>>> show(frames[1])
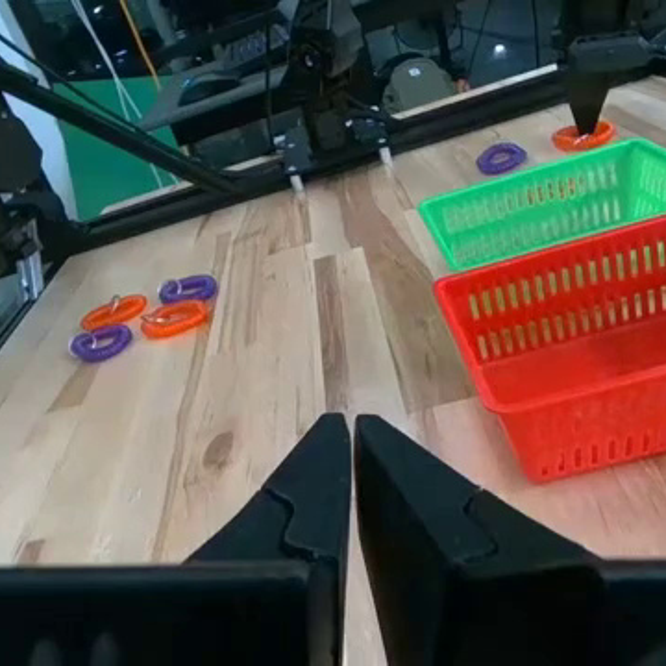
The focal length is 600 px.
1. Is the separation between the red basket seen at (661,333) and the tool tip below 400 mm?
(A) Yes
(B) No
(A)
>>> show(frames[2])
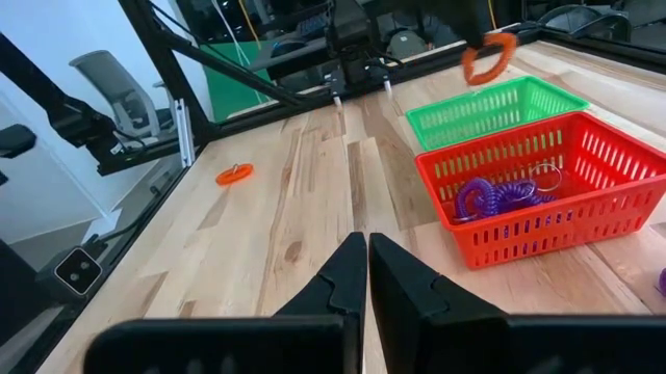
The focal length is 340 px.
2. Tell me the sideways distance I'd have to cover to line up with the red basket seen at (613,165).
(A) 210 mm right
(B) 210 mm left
(A)
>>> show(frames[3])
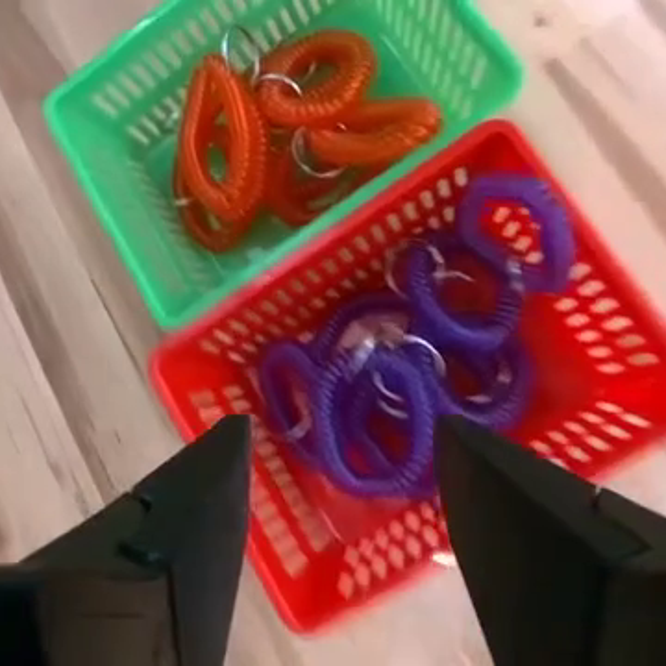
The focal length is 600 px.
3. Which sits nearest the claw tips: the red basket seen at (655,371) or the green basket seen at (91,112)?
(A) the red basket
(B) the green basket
(A)
